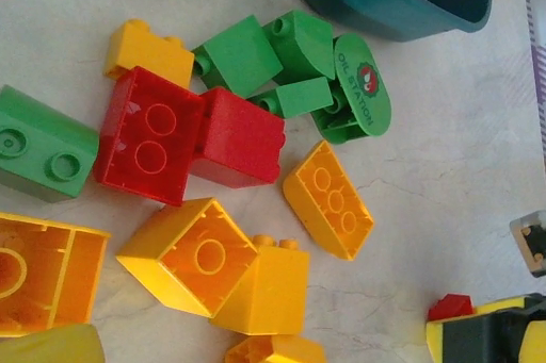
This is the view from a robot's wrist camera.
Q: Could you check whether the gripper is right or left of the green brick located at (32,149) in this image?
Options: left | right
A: right
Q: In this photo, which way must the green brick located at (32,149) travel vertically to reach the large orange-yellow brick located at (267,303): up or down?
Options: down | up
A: down
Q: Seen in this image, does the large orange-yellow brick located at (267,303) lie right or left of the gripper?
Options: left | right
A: left
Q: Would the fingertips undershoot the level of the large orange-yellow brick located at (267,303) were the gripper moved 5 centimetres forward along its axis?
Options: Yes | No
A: Yes
